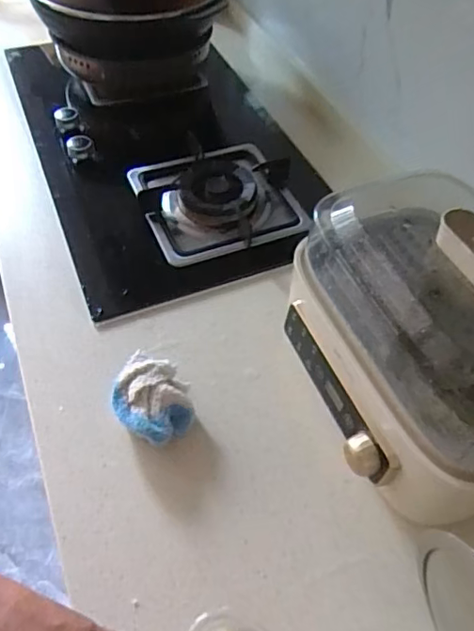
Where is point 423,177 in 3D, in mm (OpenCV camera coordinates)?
(195, -145, 547)

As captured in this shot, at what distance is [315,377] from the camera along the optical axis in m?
0.55

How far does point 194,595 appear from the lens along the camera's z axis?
0.50 m

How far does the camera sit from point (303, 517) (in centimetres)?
55.0

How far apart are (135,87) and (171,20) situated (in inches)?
6.29

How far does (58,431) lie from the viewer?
592 mm

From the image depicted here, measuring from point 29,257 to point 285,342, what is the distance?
15.01 inches

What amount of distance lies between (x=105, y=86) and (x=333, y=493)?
805mm

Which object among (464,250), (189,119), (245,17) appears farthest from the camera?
(245,17)

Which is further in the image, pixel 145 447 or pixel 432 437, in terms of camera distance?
pixel 145 447

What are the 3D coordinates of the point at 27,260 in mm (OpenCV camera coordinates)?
(-292, -78, 750)

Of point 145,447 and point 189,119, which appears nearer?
point 145,447

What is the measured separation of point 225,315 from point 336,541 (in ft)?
0.96

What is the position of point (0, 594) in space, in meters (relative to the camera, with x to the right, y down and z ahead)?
(-0.125, 0.147, 0.295)

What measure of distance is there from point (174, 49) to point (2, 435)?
1.07 meters

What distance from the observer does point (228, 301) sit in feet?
2.32

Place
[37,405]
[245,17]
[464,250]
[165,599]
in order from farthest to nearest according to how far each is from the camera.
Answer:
1. [245,17]
2. [37,405]
3. [165,599]
4. [464,250]

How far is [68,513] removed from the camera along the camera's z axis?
537 millimetres

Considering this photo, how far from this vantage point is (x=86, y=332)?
674 mm

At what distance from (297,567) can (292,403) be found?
0.17 meters

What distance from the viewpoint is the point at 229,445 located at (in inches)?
23.50

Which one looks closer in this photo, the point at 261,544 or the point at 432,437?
the point at 432,437

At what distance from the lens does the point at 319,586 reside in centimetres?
51.5
